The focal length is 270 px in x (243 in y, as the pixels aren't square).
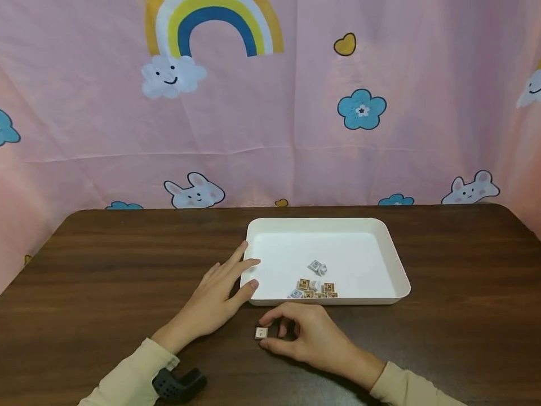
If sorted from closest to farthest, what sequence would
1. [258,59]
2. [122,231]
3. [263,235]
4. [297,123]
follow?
[258,59], [297,123], [263,235], [122,231]

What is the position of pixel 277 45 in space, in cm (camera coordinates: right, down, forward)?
(1.0, -25.4, 39.2)

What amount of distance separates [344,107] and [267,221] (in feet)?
0.90

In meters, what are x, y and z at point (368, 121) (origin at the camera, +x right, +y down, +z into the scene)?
(0.177, -0.163, 0.475)

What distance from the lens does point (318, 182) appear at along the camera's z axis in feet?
1.89

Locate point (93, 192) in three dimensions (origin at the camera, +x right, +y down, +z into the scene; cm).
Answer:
(-37.6, -2.6, 61.4)

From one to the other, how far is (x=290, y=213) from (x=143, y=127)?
344 mm

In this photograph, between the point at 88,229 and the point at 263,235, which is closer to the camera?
the point at 263,235

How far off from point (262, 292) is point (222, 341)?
9.8cm

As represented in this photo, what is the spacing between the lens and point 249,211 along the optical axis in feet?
2.06

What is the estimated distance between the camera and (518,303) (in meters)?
0.42

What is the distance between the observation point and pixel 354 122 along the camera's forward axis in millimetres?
481

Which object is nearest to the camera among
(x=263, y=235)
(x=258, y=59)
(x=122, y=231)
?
(x=258, y=59)

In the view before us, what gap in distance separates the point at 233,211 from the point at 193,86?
30.3 centimetres

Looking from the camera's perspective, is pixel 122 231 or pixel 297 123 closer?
pixel 297 123

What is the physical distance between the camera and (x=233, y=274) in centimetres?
43.6

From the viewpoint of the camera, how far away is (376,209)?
0.64 m

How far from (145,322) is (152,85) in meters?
0.41

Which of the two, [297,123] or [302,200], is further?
[302,200]

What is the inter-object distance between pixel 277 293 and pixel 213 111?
1.158 feet

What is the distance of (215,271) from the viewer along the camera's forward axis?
1.524 ft

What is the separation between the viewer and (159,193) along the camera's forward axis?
60.3 cm

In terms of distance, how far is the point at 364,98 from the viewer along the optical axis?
448 millimetres
